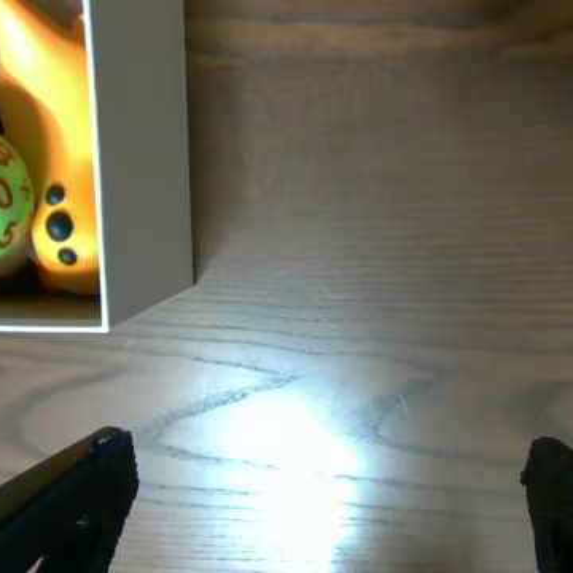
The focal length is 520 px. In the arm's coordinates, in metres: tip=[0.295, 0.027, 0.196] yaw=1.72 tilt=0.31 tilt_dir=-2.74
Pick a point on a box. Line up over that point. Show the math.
Box: pixel (134, 29)
Where the gripper would land: (356, 298)
Gap right in the picture ≈ -0.096 m
Gap up in the picture ≈ 0.128 m
Picture right, in the arm's axes = (cos(yaw), sin(yaw)) = (cos(1.72), sin(1.72)) = (-0.149, 0.989)
Picture up, in the arm's axes = (-sin(yaw), cos(yaw)) = (-0.989, -0.149)
Move = gap right × picture right + gap up × picture up = -0.096 × (-0.149, 0.989) + 0.128 × (-0.989, -0.149) = (-0.112, -0.114) m
Goal = tip + move = (0.295, 0.027) + (-0.112, -0.114) = (0.183, -0.087) m
Distance to move = √((-0.112)² + (-0.114)²) = 0.160 m
Lined up already (within 0.02 m)? 0.160 ≥ 0.02, so no
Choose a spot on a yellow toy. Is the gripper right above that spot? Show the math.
Yellow toy: pixel (42, 88)
Where the gripper would land: (356, 298)
Gap right in the picture ≈ -0.143 m
Gap up in the picture ≈ 0.104 m
Picture right, in the arm's axes = (cos(yaw), sin(yaw)) = (cos(1.72), sin(1.72)) = (-0.149, 0.989)
Picture up, in the arm's axes = (-sin(yaw), cos(yaw)) = (-0.989, -0.149)
Move = gap right × picture right + gap up × picture up = -0.143 × (-0.149, 0.989) + 0.104 × (-0.989, -0.149) = (-0.082, -0.157) m
Goal = tip + move = (0.295, 0.027) + (-0.082, -0.157) = (0.213, -0.130) m
Distance to move = √((-0.082)² + (-0.157)²) = 0.177 m
Lined up (within 0.02 m)? 0.177 ≥ 0.02, so no
